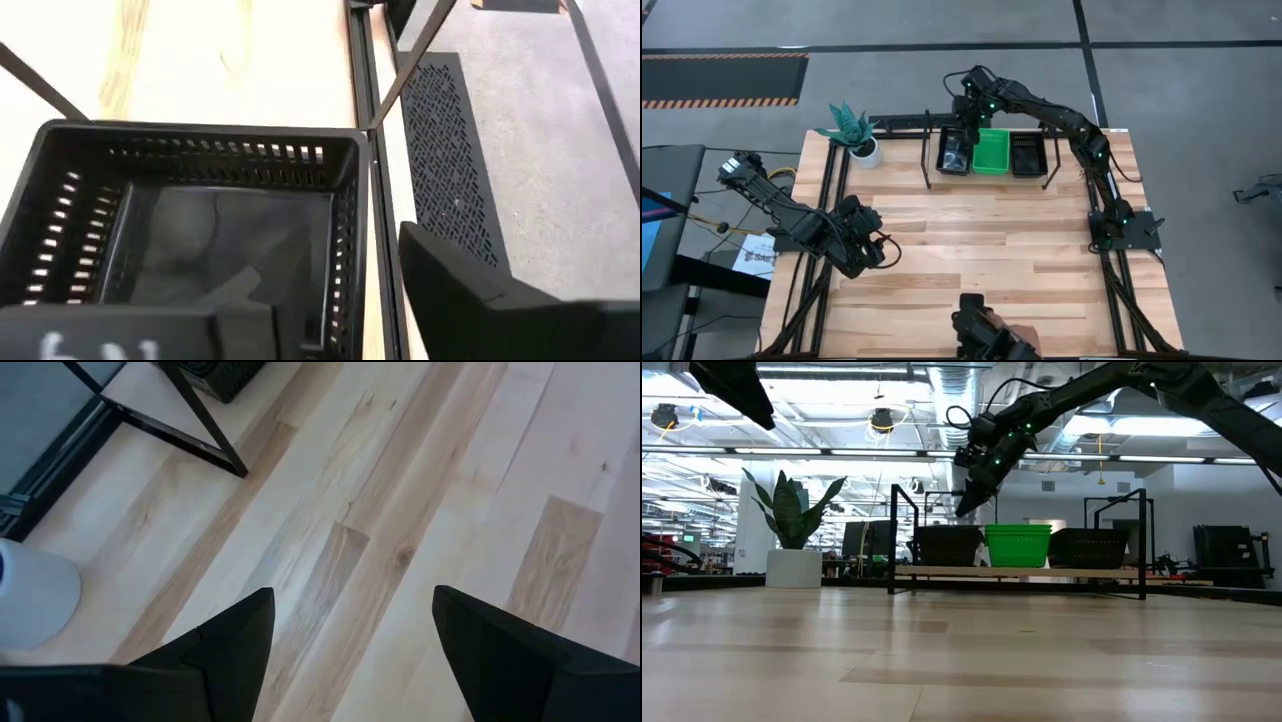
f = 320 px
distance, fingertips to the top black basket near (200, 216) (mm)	131
